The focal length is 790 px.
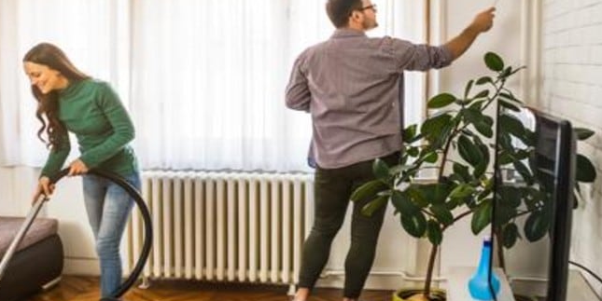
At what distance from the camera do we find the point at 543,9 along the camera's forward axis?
364 centimetres

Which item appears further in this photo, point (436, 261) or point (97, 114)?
point (436, 261)

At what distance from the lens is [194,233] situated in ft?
13.6

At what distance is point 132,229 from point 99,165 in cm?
93

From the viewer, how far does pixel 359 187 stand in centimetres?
332

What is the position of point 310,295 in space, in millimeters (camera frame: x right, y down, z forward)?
(47, 739, 4020)

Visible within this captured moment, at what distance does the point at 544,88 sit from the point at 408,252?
42.0 inches

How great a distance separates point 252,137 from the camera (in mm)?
4029

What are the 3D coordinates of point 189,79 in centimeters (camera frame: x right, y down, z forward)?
(-58, -37, 406)

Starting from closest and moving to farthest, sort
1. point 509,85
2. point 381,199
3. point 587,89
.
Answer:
1. point 587,89
2. point 381,199
3. point 509,85

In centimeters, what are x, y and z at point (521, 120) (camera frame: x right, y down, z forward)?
(55, -7, 205)

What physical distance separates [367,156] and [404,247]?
83cm

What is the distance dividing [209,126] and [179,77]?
294 millimetres

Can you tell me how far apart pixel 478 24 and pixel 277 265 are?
1.53 m

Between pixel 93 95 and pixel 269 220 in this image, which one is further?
pixel 269 220

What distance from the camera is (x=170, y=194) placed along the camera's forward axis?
413cm

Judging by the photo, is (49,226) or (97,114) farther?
(49,226)

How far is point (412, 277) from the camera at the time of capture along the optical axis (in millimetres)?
4064

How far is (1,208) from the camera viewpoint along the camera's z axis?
444 cm

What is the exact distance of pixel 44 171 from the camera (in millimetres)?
3387

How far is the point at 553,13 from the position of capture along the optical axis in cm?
338

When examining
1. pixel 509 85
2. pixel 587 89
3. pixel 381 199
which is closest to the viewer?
pixel 587 89

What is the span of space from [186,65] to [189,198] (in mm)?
692
